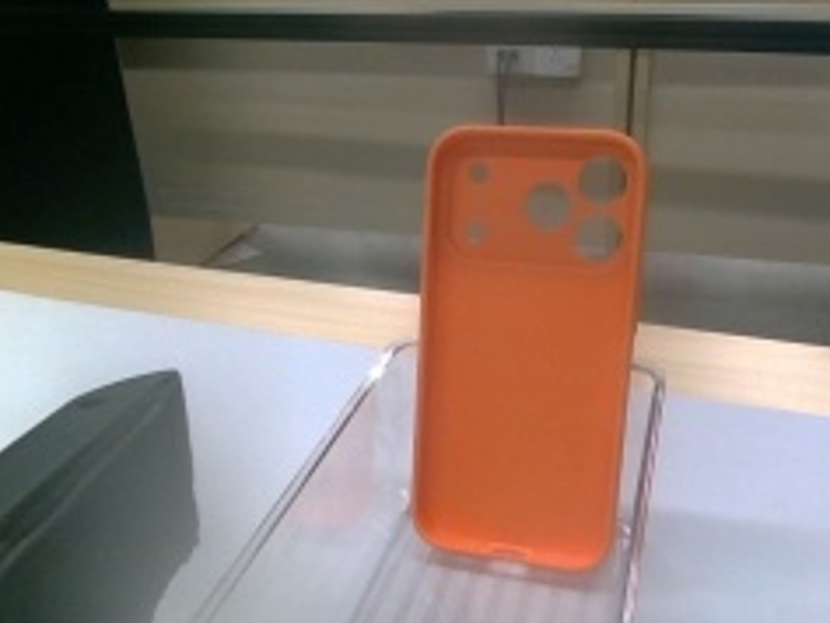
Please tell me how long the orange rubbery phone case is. 15.4 cm
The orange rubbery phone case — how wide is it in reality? 7.4 cm
